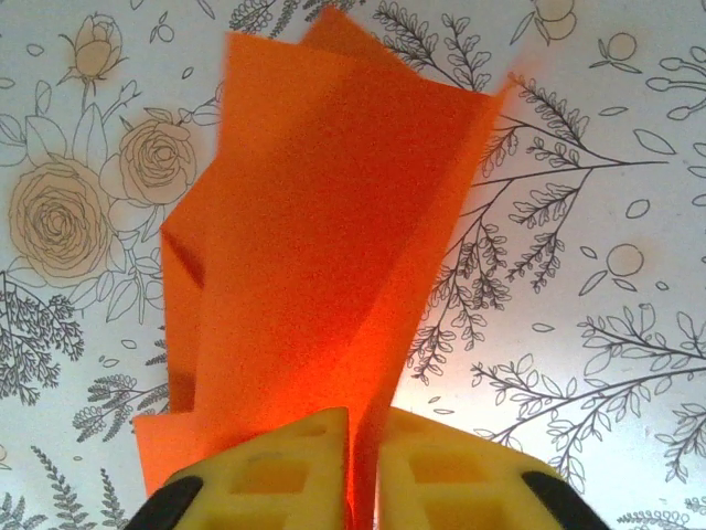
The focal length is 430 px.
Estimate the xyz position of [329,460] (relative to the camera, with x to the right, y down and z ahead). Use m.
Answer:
(-0.004, 0.031, 0.068)

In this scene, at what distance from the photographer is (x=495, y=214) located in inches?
4.68

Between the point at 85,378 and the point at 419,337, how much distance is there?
115 millimetres

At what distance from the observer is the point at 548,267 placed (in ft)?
0.388

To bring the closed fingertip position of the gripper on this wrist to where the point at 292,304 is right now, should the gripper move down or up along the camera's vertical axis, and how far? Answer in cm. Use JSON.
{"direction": "up", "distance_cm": 2.4}

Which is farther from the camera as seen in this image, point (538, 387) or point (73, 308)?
point (73, 308)

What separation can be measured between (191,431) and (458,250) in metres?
0.102

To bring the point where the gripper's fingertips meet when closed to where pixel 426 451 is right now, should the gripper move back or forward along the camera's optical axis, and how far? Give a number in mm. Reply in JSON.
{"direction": "back", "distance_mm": 22}

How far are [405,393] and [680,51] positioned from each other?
0.116m

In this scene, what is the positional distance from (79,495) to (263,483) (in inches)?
4.96

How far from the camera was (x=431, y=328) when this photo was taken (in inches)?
4.94

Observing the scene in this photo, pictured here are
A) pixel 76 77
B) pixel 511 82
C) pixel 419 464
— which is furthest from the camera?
pixel 76 77

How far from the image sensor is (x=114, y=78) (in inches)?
5.22

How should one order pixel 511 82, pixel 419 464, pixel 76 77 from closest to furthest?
pixel 419 464 < pixel 511 82 < pixel 76 77

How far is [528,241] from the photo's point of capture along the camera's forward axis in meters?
0.118

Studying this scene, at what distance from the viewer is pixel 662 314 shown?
4.52 inches

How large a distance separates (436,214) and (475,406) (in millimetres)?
57

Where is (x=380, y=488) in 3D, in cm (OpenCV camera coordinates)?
(0.4, 3.3, 6.4)

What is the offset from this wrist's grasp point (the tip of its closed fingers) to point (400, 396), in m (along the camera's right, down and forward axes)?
(0.012, 0.004, 0.036)

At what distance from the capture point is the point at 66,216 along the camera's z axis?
14.1 centimetres

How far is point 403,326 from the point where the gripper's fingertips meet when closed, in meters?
0.037

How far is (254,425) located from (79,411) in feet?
0.224

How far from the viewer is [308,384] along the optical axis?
12.9cm

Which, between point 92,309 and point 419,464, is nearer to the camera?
point 419,464

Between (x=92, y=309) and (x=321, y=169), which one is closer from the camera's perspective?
(x=321, y=169)

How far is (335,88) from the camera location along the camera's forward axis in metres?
0.118

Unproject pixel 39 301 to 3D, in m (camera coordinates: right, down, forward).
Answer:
(-0.109, 0.013, 0.147)
